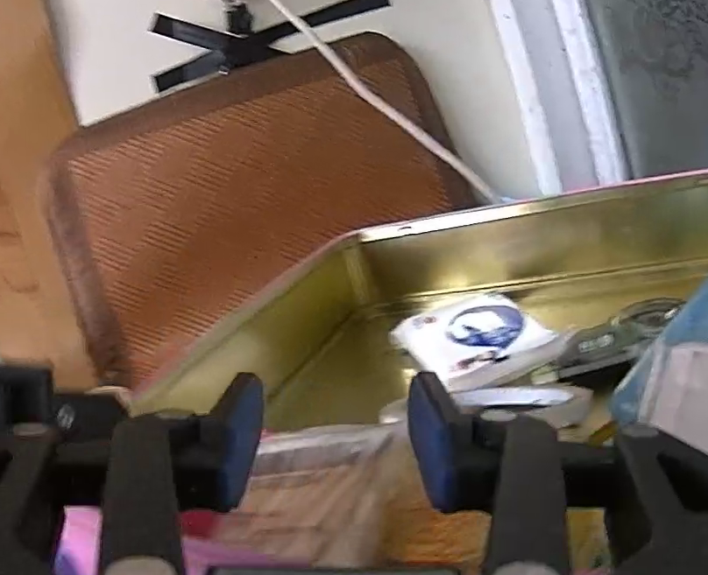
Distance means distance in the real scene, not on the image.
[INFO] pixel column 257, row 81 → pixel column 333, row 448 length: 41.4 centimetres
[INFO] pixel column 450, row 362 or pixel column 488, row 187 farther away: Pixel column 488, row 187
[INFO] lens-to-pixel column 333, row 448 distance: 22.2 centimetres
[INFO] proximity winner pixel column 257, row 81 vs pixel column 599, row 394: Pixel column 599, row 394
[INFO] pixel column 27, row 208 range from camera: 54.7 centimetres
[INFO] pixel column 10, row 141 depth (from camera): 52.8 centimetres
